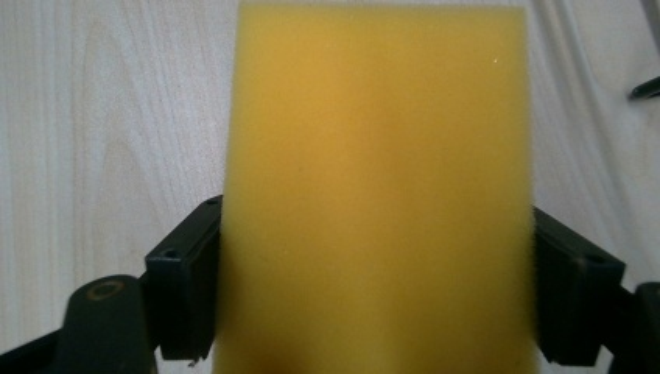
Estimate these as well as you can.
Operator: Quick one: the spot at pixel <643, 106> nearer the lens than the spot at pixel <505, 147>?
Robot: no
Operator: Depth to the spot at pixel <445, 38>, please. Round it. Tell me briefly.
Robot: 7 cm from the camera.
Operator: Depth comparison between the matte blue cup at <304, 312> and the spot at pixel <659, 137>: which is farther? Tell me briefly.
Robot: I'd need a view that shows the matte blue cup, and this one doesn't.
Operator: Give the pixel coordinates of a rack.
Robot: The camera can't see the rack from here.
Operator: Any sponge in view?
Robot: yes
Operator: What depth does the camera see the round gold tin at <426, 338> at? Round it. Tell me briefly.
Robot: I'd need a view that shows the round gold tin, and this one doesn't.
